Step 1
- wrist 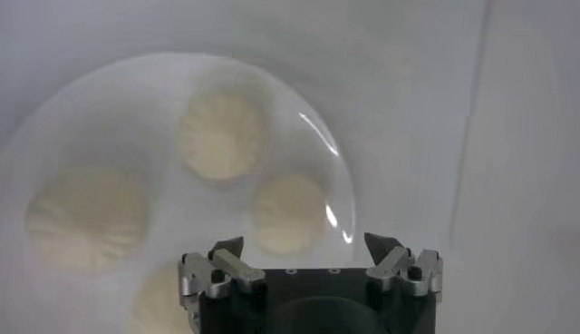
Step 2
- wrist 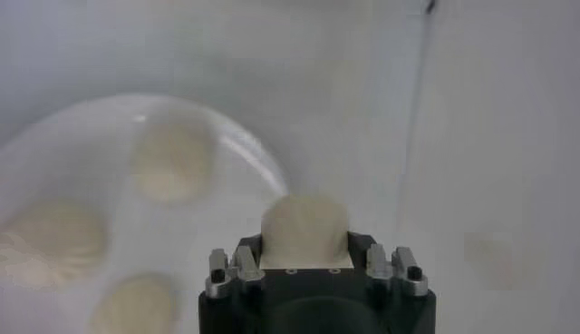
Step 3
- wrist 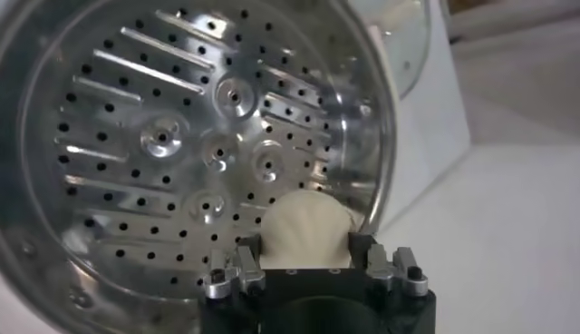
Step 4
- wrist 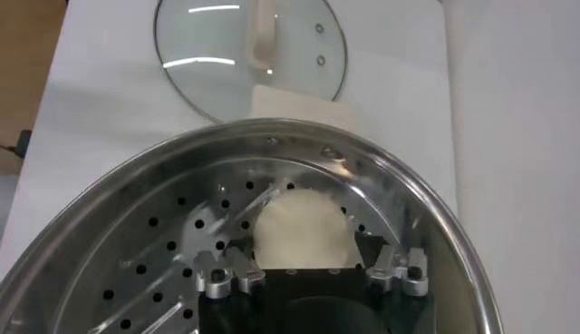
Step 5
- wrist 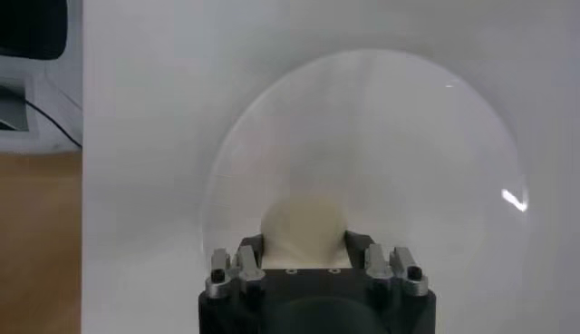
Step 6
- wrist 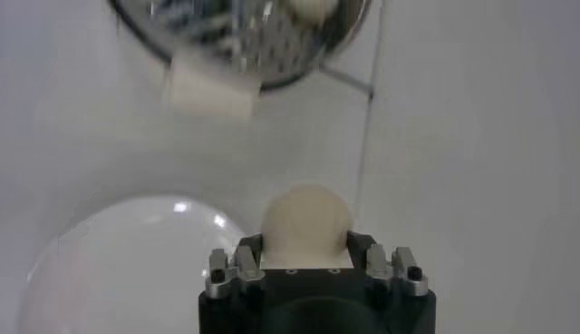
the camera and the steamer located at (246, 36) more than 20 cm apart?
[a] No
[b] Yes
b

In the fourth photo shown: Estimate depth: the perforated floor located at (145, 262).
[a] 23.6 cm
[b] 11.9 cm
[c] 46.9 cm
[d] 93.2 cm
a

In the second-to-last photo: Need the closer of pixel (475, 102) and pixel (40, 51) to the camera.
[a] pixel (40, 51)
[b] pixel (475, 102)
b

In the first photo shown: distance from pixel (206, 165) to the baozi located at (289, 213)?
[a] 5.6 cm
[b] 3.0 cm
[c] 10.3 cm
c

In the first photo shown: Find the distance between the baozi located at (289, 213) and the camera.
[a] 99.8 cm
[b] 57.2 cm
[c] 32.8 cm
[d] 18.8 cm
c

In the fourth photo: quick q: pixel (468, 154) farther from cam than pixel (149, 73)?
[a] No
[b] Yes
b

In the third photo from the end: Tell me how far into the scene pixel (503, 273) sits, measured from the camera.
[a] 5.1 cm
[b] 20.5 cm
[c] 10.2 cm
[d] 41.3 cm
d

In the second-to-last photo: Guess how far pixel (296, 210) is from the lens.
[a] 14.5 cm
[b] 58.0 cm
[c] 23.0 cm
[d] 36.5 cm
c

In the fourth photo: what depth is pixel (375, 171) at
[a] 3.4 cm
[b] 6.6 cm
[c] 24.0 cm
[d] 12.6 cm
c

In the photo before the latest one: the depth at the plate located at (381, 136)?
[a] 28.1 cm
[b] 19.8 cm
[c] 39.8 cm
a

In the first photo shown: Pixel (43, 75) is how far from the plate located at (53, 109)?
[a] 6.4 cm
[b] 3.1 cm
b

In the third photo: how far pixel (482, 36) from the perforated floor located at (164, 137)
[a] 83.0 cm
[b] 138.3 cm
b

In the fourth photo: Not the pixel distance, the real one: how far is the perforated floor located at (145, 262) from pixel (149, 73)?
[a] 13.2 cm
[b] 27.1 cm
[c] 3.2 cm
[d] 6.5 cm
b

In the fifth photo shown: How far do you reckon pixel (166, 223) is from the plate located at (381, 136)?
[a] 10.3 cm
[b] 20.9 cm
b

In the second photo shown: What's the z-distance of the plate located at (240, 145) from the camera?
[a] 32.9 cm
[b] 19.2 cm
a

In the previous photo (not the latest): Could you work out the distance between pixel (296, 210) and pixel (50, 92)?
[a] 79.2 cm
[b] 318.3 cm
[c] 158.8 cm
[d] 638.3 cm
a

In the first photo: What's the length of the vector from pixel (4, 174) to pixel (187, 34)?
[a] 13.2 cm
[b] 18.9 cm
b

